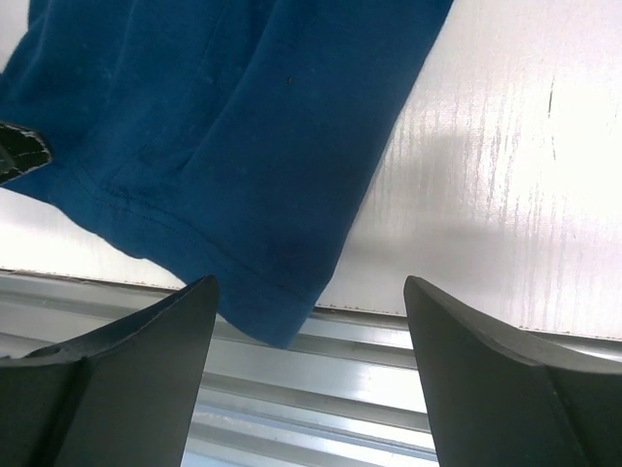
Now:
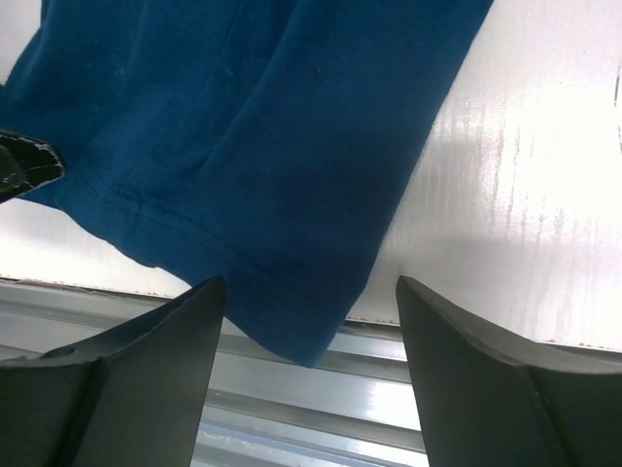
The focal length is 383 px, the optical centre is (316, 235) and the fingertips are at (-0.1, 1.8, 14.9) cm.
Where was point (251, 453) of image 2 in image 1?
[232, 428]
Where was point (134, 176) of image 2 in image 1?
[122, 175]
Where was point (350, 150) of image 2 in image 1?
[318, 152]
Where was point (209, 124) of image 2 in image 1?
[190, 127]
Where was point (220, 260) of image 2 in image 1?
[201, 252]
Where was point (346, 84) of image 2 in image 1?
[314, 93]
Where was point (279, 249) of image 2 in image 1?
[255, 242]
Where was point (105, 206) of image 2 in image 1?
[95, 202]
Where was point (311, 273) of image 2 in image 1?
[284, 264]
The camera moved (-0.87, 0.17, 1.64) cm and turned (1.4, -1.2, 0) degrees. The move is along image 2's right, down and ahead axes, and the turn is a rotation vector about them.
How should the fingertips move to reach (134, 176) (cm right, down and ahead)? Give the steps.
Same point in image 1: (122, 175)
Lens distortion: small
Without the rotation = (122, 175) rotated by (-1.4, 1.2, 0) degrees = (133, 185)
Shift in y = 185 - 176 = 9 px, too small to triangulate
Depth by eye ≈ 16.5 cm
Right of the camera = (x - centre x) * depth / focal length = (134 - 316) * 16.5 / 383 = -7.8 cm
Down from the camera = (y - centre y) * depth / focal length = (176 - 235) * 16.5 / 383 = -2.5 cm
Offset = (right, down, depth) - fingertips = (-7.8, -2.5, 16.5) - (-0.1, 1.8, 14.9) = (-7.7, -4.3, 1.6) cm
Would the fingertips close on that exact spot? no
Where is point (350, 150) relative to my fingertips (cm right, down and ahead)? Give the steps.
Same point in image 1: (318, 152)
Lens distortion: small
Without the rotation = (318, 152) rotated by (-1.4, 1.2, 0) degrees = (326, 162)
Shift in x = 326 - 350 = -24 px
Pixels from centre = 326 - 316 = 10 px
Depth = (focal length * move right - pixels from centre * move ahead) / shift = (383 * (-0.87) - 10 * 1.64) / (-24) = (-333.21 - 16.4) / (-24) = -349.61 / (-24) = 14.6 cm
Right of the camera = (x - centre x) * depth / focal length = (350 - 316) * 14.6 / 383 = 1.3 cm
Down from the camera = (y - centre y) * depth / focal length = (150 - 235) * 14.6 / 383 = -3.2 cm
Offset = (right, down, depth) - fingertips = (1.3, -3.2, 14.6) - (-0.1, 1.8, 14.9) = (1.4, -5.0, -0.3) cm
Would the fingertips close on that exact spot? no
